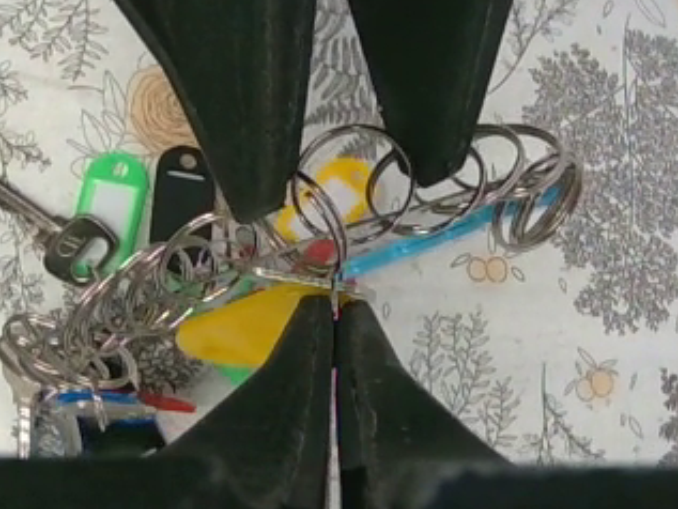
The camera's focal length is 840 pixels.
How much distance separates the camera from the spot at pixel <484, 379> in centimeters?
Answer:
31.8 cm
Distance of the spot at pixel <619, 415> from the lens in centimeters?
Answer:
32.8 cm
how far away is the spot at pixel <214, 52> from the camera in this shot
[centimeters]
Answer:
11.9 cm
